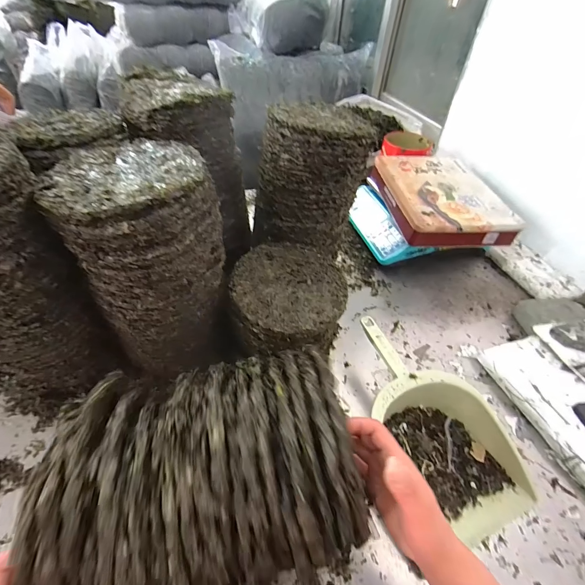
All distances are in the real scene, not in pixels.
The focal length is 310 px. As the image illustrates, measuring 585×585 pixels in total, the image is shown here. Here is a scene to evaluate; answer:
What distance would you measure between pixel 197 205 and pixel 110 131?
0.267m

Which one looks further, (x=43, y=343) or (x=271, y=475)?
(x=43, y=343)

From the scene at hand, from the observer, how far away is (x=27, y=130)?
1.558ft

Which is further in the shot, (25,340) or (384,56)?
(384,56)

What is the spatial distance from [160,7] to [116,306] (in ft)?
8.274

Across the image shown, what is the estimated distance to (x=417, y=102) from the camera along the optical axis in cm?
150.2

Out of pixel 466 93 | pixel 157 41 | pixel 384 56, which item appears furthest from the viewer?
pixel 157 41

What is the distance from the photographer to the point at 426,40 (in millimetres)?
1381

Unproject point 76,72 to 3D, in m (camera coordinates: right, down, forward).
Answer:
(-1.432, -1.463, 2.048)

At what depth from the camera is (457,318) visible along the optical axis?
0.755 metres

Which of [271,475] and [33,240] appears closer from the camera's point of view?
[271,475]

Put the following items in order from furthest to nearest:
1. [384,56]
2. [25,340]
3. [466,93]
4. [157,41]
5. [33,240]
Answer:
[157,41], [384,56], [466,93], [25,340], [33,240]

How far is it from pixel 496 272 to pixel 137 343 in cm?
95.0

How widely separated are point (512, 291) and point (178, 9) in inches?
102.34

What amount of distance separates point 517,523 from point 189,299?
59.4 cm

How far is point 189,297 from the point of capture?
0.460m

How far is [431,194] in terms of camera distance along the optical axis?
0.840 metres

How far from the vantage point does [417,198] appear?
817mm

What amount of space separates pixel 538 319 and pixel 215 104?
83.3cm

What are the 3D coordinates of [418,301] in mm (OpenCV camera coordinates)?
(324, 22, 791)

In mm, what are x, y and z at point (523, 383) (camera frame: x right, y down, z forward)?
(457, 179, 607)

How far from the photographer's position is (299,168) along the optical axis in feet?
1.737

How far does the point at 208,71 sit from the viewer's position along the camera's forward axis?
7.405 feet
